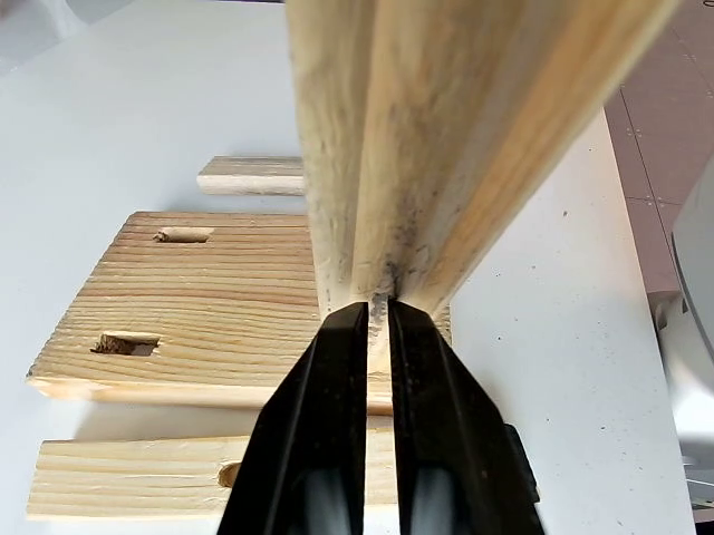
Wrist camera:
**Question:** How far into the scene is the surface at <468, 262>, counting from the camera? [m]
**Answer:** The surface at <468, 262> sits about 0.094 meters away.

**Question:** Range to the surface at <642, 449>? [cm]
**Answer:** It's about 18.7 centimeters away.

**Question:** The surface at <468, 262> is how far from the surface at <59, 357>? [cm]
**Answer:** 22.5 centimeters or so.

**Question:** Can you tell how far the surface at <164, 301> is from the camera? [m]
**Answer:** About 0.205 meters.

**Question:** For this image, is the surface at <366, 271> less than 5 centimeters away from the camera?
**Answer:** No.

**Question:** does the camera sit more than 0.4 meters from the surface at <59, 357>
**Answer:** No.

